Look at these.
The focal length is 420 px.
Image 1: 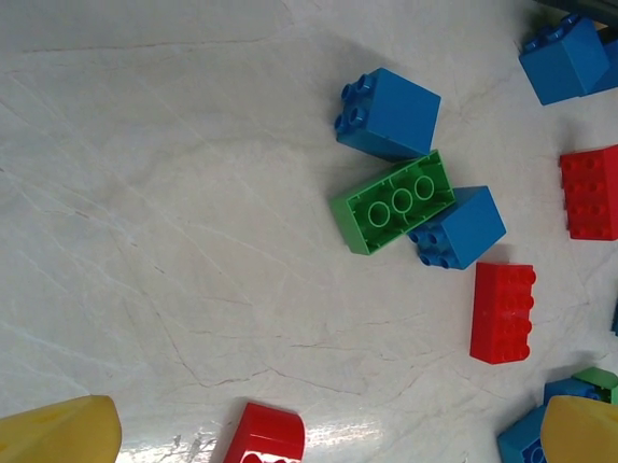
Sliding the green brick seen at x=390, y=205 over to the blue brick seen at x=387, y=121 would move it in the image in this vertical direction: up.
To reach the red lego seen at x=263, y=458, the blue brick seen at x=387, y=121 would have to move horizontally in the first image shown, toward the left.
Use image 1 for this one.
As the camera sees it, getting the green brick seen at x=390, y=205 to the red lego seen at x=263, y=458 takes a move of 6.4 cm left, 12.4 cm down and 1.7 cm back.
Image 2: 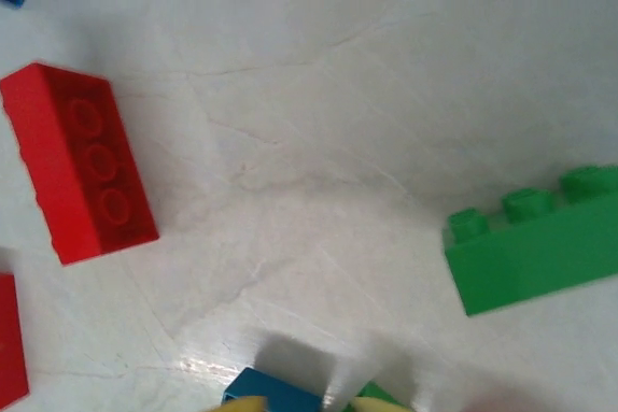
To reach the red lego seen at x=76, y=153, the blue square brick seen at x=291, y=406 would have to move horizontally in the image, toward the left.
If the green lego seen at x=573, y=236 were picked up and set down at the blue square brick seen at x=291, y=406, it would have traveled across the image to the left.
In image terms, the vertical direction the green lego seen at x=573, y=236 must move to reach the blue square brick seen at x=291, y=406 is down.
